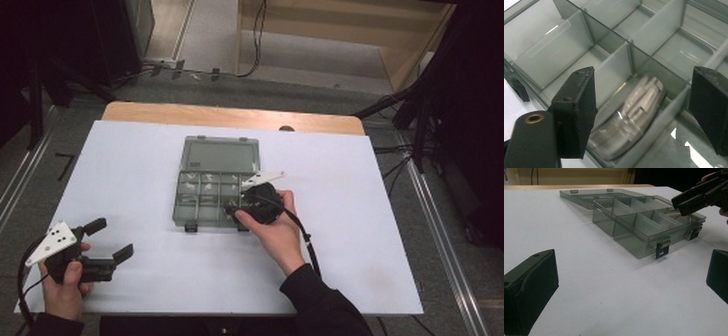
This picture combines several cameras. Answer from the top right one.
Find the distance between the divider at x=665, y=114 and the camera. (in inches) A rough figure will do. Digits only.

4

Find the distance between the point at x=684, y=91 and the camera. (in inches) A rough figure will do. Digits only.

4

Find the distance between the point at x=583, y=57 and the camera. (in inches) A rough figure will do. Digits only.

7

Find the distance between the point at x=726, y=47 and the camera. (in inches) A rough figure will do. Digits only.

5

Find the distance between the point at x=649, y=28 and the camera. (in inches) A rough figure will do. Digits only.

5

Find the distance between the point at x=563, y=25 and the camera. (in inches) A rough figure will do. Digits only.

6

